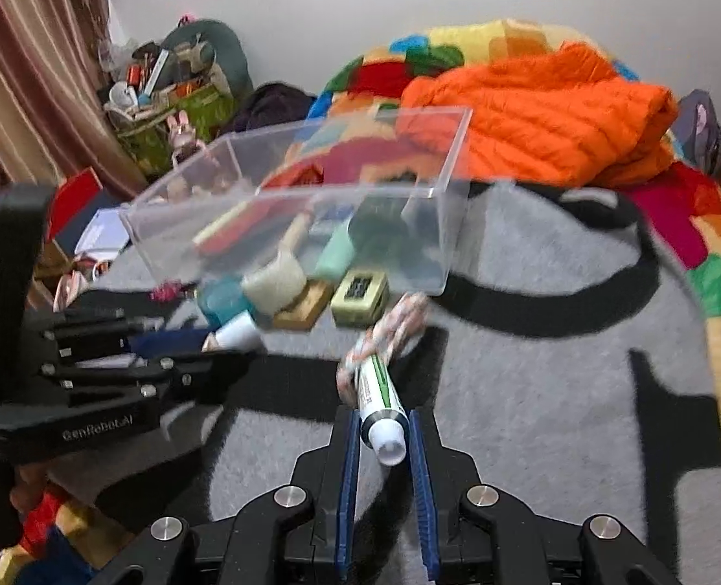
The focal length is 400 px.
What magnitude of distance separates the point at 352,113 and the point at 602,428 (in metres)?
0.81

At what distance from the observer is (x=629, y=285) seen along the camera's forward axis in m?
0.21

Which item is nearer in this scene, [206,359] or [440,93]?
[206,359]

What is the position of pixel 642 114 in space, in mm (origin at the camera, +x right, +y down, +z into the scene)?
(375, -251, 402)

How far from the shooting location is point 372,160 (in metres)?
0.36

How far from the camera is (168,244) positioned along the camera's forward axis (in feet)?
0.95

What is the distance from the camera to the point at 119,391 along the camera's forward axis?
0.483 ft

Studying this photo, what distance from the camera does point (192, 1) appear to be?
1535 mm

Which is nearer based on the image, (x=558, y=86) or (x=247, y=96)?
(x=558, y=86)

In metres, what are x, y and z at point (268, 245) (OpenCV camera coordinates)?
(-0.060, -0.031, 0.257)

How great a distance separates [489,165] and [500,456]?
41.3 centimetres

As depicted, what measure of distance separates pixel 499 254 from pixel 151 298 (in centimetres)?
27.6

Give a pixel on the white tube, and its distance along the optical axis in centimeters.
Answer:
[377,404], 11.7 centimeters

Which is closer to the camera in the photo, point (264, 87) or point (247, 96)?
point (264, 87)

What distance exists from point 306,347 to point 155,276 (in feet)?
0.62

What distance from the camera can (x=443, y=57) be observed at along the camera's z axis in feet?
2.70

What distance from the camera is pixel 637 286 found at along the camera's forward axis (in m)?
0.20

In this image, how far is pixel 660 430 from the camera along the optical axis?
136 millimetres
